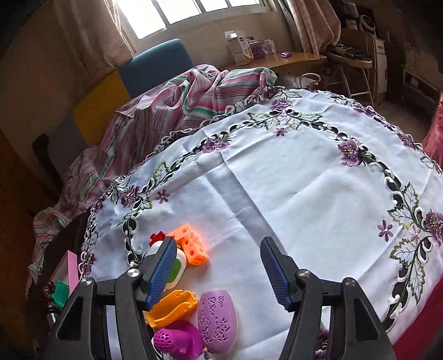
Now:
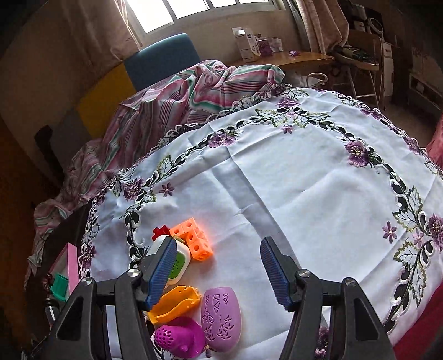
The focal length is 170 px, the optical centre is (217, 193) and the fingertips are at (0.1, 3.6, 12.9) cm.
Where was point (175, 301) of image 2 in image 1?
[172, 304]
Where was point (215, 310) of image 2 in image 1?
[211, 313]
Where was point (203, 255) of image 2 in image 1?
[199, 260]
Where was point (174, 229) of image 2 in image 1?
[170, 235]
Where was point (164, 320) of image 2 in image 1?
[162, 324]
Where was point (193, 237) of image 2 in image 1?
[188, 242]
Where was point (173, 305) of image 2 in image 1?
[171, 309]
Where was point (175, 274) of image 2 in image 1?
[172, 278]
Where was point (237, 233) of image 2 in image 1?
[231, 237]
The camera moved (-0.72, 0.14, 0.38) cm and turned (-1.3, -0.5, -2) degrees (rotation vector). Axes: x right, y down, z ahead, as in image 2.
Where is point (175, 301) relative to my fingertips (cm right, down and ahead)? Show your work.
Match in image 1: (172, 304)
Lens distortion: too large to triangulate
Depth ~ 17.4 cm
Right of the camera ~ -5.2 cm
Down from the camera ~ 13.2 cm
Offset = (right, down, depth) - fingertips = (-5.2, 13.2, 17.4) - (0.1, 3.6, 12.9) = (-5.3, 9.6, 4.5) cm
Between the fingers? no
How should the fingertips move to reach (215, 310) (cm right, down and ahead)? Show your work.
Match in image 1: (211, 313)
Lens distortion: too large to triangulate
Depth ~ 14.1 cm
Right of the camera ~ -0.2 cm
Down from the camera ~ 11.7 cm
Offset = (right, down, depth) - fingertips = (-0.2, 11.7, 14.1) - (0.1, 3.6, 12.9) = (-0.3, 8.1, 1.2) cm
Between the fingers? no
